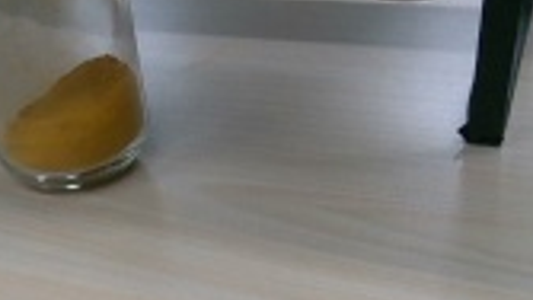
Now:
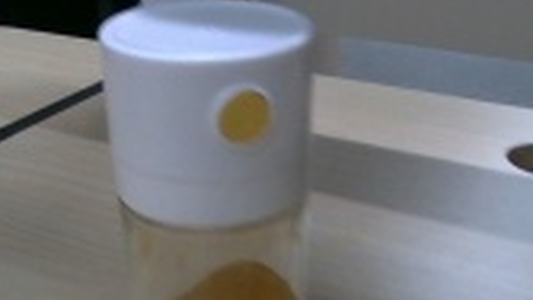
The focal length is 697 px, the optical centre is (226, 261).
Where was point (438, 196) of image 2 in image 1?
[299, 24]
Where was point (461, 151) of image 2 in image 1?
out of view
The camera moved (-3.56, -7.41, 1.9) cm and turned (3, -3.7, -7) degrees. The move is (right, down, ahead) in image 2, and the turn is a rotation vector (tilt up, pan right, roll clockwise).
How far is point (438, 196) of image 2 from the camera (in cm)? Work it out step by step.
Match in image 1: (299, 24)
Lens distortion: small
With the camera's turn undone = (299, 24) rotated by (-3, 3.7, 7) degrees = (369, 75)
Shift in y = 75 − 196 = -121 px
Pixels from centre = 75 − 261 = -186 px
Depth = (focal length × move down − pixels from centre × move ahead) / shift = (697 × (-7.41) − (-186) × 1.9) / (-121) = (-5164.77 − (-353.4)) / (-121) = -4811.37 / (-121) = 39.8 cm
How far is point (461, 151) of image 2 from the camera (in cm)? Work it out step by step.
Match in image 1: out of view, so can't triangulate
Depth ≈ 44.9 cm
